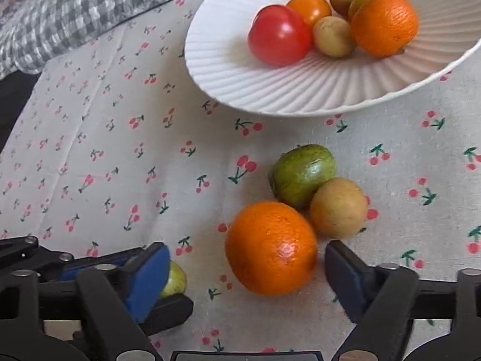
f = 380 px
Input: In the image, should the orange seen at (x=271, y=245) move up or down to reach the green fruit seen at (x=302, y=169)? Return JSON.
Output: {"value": "up"}
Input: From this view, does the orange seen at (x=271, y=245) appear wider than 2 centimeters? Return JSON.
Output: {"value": true}
